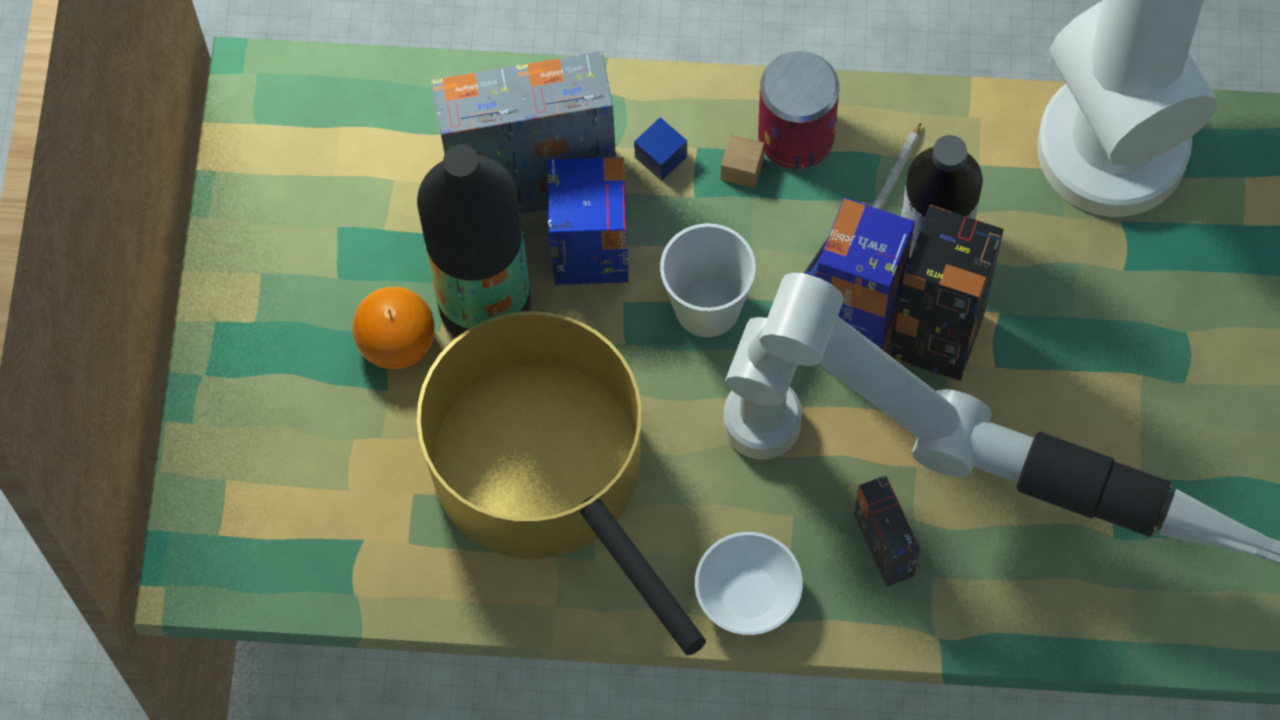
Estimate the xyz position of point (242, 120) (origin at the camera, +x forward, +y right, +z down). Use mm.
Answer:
(2921, -386, -232)

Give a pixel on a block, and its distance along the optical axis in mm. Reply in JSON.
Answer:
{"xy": [742, 161], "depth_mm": 2857}

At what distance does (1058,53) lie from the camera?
9.031 ft

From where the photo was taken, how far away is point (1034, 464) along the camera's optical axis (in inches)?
103.58

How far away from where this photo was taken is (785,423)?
2757 mm

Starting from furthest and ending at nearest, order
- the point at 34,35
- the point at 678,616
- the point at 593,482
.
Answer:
the point at 593,482, the point at 678,616, the point at 34,35

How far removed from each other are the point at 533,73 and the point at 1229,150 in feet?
2.254

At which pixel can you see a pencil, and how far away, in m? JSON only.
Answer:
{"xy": [896, 168], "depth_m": 2.879}

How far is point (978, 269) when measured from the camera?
263.1cm

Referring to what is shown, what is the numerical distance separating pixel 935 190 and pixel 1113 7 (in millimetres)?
239

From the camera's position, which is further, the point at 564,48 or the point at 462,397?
the point at 564,48

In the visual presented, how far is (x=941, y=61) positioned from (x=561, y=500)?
108.2 centimetres

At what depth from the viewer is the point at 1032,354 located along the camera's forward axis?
2.815 meters

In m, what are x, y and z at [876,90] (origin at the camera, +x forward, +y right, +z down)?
(2.921, 0.229, -0.261)

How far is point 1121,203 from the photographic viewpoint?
283.6 cm

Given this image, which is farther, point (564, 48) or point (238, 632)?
point (564, 48)

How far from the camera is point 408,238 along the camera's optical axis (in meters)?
2.871

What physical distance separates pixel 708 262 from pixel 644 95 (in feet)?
0.670

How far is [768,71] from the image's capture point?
2807mm
